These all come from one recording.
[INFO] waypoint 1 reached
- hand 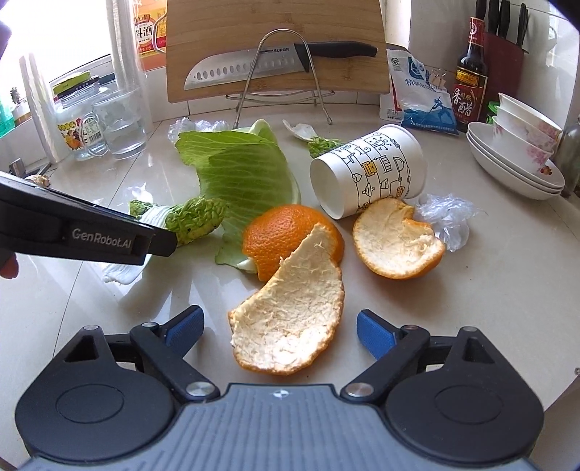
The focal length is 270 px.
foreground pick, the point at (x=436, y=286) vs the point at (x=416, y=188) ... The point at (x=436, y=286).
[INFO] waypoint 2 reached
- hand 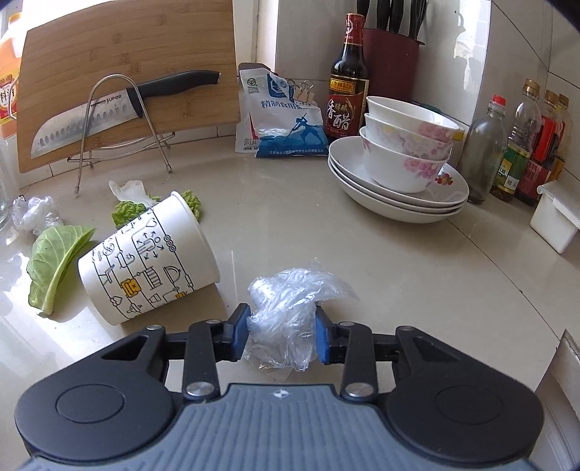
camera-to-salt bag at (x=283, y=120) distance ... 0.368 metres.
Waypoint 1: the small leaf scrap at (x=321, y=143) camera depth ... 0.280 metres.
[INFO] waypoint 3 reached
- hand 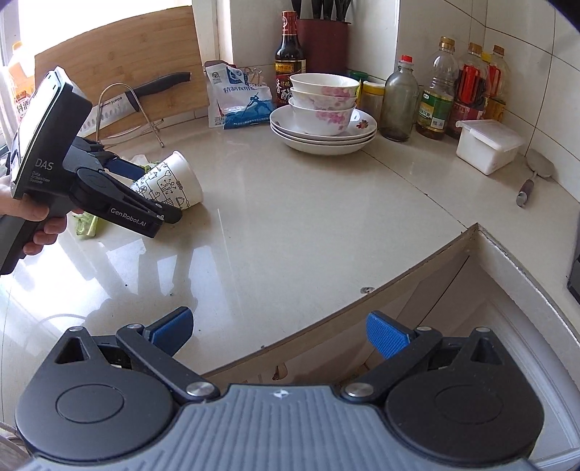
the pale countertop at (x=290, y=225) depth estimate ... 0.299 metres.
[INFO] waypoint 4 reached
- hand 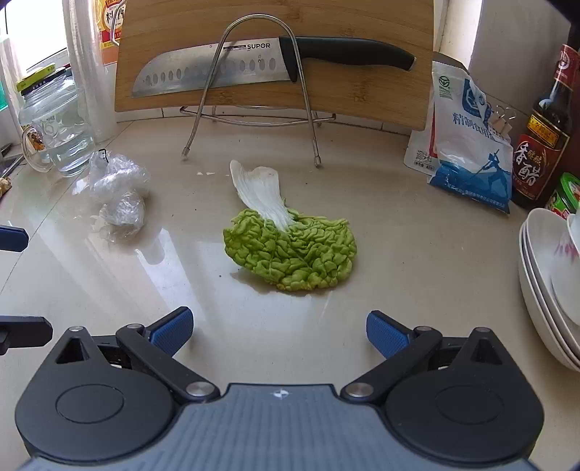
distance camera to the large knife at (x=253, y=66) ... 0.218 metres.
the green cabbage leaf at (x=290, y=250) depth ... 0.184 metres.
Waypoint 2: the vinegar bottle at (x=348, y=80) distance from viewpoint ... 0.360 metres.
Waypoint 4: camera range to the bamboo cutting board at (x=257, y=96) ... 0.239 metres.
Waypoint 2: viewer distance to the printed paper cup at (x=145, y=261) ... 0.150 metres.
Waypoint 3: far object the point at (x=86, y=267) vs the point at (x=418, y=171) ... The point at (x=418, y=171).
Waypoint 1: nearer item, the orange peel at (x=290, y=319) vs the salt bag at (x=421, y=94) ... The orange peel.
